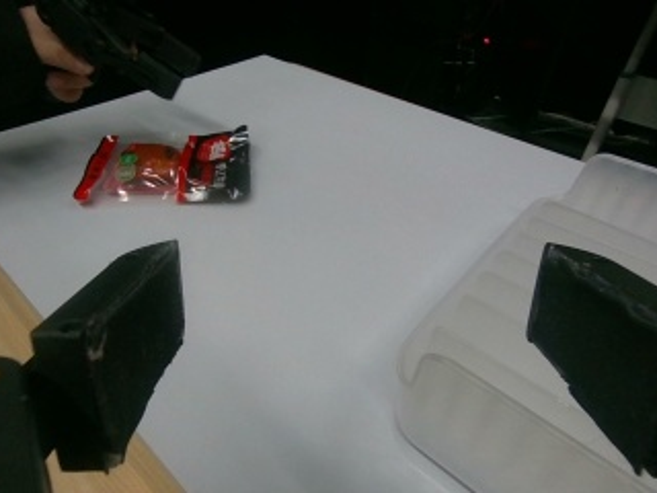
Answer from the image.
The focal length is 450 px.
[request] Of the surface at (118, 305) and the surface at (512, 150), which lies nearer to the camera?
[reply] surface at (118, 305)
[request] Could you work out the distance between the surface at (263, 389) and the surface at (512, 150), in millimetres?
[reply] 403
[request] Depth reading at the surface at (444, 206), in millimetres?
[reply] 422
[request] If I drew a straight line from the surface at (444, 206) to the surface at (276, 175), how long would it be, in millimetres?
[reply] 168
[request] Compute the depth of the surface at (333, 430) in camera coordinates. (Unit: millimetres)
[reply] 247
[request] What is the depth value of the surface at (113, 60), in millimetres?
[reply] 361
